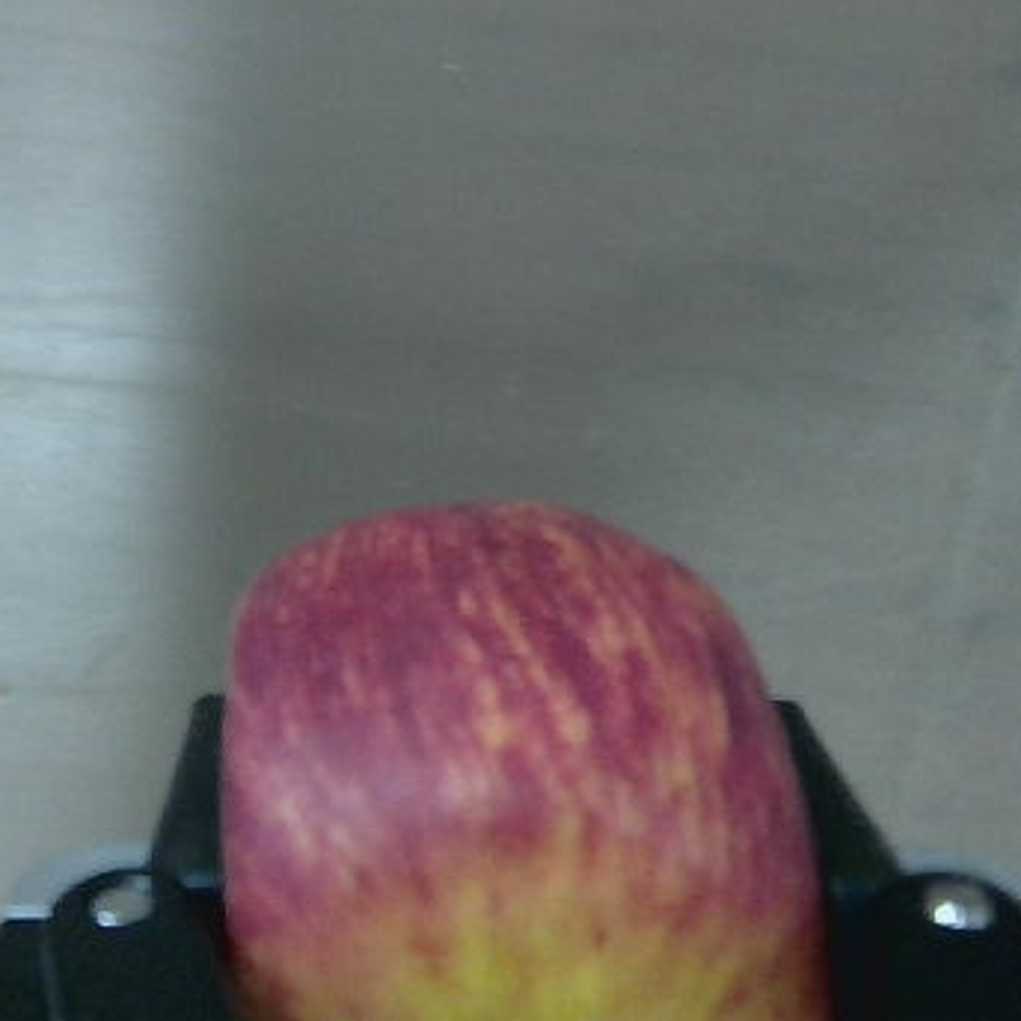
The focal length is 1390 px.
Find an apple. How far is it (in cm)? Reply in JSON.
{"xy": [514, 820], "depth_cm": 10.9}
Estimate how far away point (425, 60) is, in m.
0.261
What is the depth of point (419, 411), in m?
0.277
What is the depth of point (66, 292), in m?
0.276
